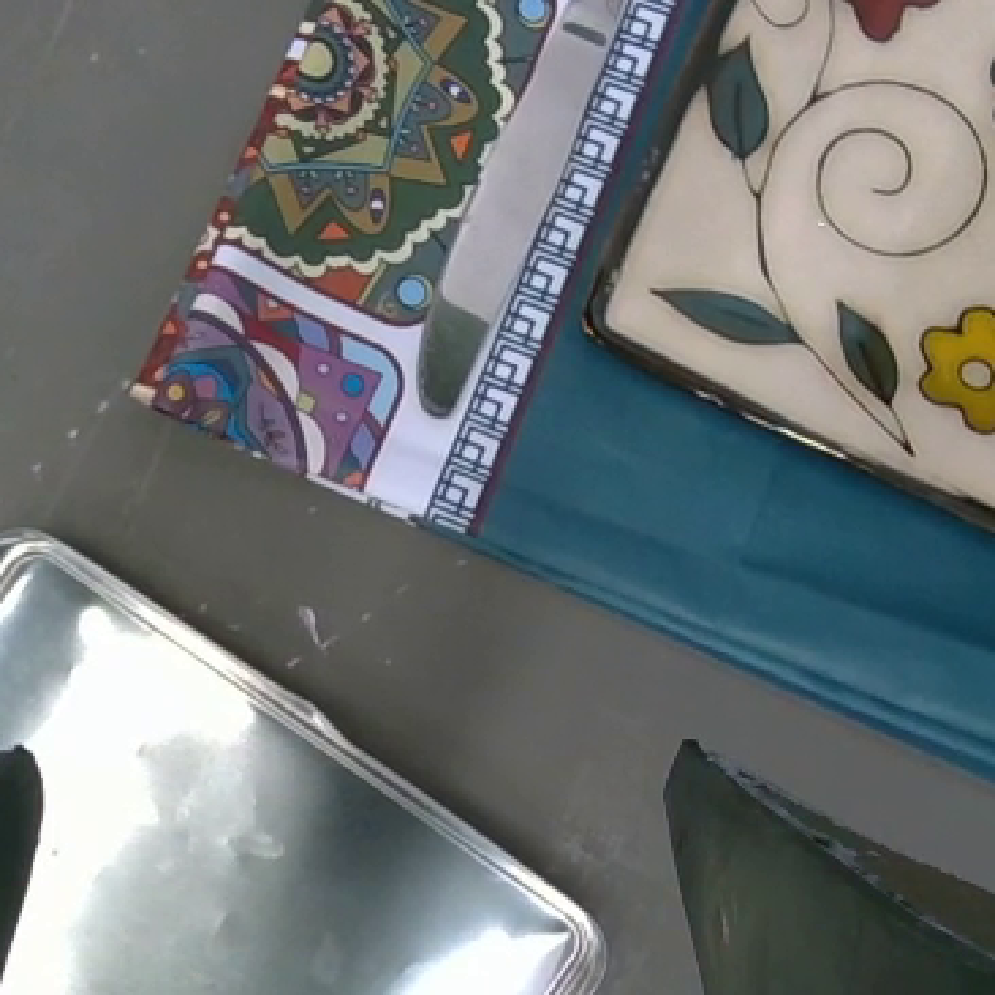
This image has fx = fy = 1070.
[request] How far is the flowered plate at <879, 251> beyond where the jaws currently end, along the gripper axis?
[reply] 6.9 inches.
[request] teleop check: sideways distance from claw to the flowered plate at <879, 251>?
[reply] Right 5.3 inches.
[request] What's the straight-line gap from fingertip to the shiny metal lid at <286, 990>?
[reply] 6.0 inches.
